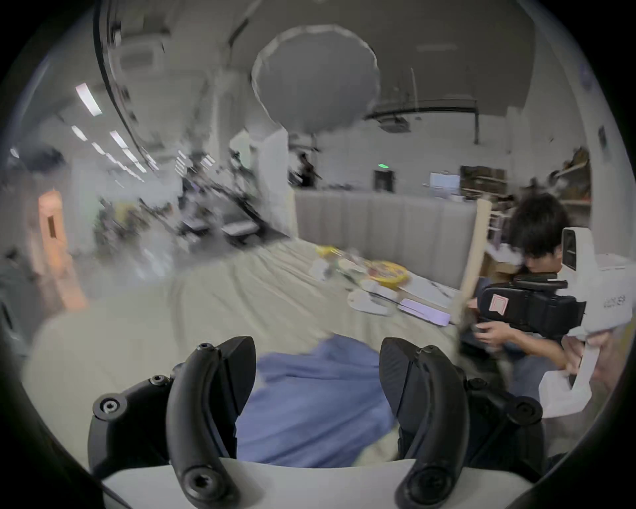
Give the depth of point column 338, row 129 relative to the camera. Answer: 47.7 in
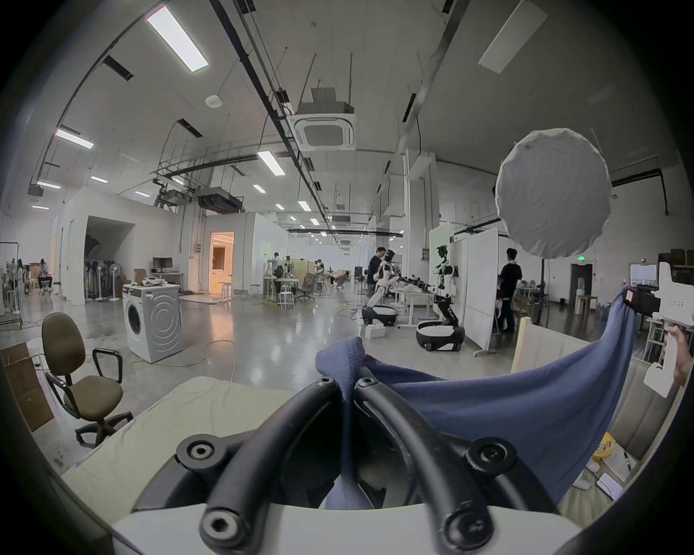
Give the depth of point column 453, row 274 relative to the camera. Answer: 101.6 in
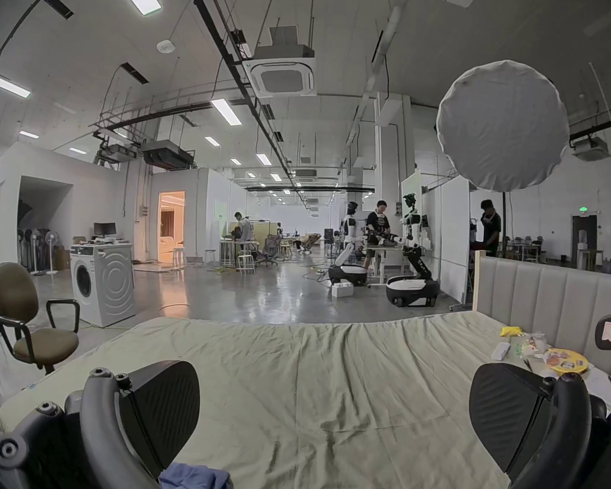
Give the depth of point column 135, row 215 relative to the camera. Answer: 246.2 in
